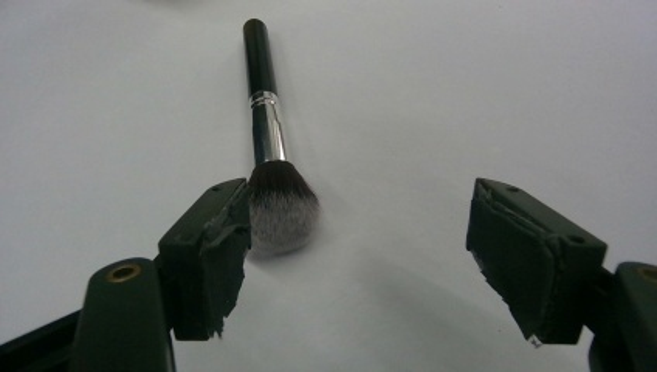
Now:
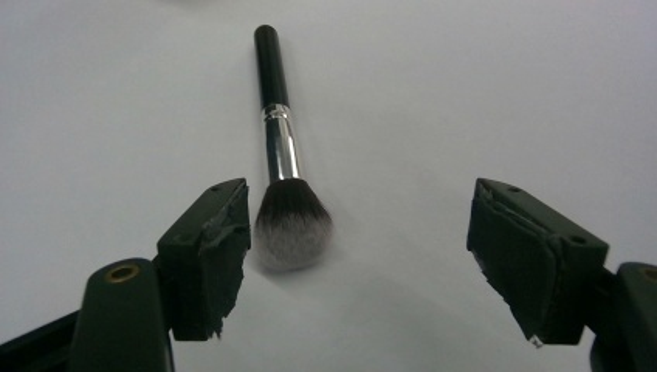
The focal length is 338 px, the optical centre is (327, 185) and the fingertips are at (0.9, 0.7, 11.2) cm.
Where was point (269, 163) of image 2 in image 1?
[255, 148]
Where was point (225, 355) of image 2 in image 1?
[224, 351]
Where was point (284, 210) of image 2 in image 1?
[266, 189]
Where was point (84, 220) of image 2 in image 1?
[77, 217]
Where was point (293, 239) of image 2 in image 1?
[276, 218]
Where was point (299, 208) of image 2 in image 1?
[282, 187]
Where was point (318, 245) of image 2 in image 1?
[303, 225]
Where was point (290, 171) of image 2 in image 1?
[276, 153]
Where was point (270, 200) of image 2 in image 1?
[253, 181]
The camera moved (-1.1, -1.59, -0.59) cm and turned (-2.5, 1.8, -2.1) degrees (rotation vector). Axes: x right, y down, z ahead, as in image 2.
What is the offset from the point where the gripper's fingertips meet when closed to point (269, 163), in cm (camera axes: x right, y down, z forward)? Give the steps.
Match in image 1: (255, 148)
Lens distortion: small
With the camera's turn undone = (255, 148) rotated by (2.5, -1.8, 2.1) degrees = (245, 130)
Shift in y = 130 - 163 = -33 px
Pixels from centre = 130 - 185 = -55 px
Depth = (focal length * move down - pixels from centre * move ahead) / shift = (338 * (-1.59) - (-55) * (-0.59)) / (-33) = (-537.42 - 32.45) / (-33) = -569.87 / (-33) = 17.3 cm
Right of the camera = (x - centre x) * depth / focal length = (269 - 327) * 17.3 / 338 = -3.0 cm
Down from the camera = (y - centre y) * depth / focal length = (163 - 185) * 17.3 / 338 = -1.1 cm
Offset = (right, down, depth) - fingertips = (-3.0, -1.1, 17.3) - (0.9, 0.7, 11.2) = (-3.9, -1.8, 6.1) cm
Would the fingertips close on that exact spot? no
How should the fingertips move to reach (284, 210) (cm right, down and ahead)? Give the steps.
Match in image 1: (266, 189)
Lens distortion: small
With the camera's turn undone = (266, 189) rotated by (2.5, -1.8, 2.1) degrees = (255, 172)
Shift in y = 172 - 210 = -38 px
Pixels from centre = 172 - 185 = -13 px
Depth = (focal length * move down - pixels from centre * move ahead) / shift = (338 * (-1.59) - (-13) * (-0.59)) / (-38) = (-537.42 - 7.67) / (-38) = -545.09 / (-38) = 14.3 cm
Right of the camera = (x - centre x) * depth / focal length = (284 - 327) * 14.3 / 338 = -1.8 cm
Down from the camera = (y - centre y) * depth / focal length = (210 - 185) * 14.3 / 338 = 1.1 cm
Offset = (right, down, depth) - fingertips = (-1.8, 1.1, 14.3) - (0.9, 0.7, 11.2) = (-2.7, 0.4, 3.1) cm
Would the fingertips close on that exact spot? no
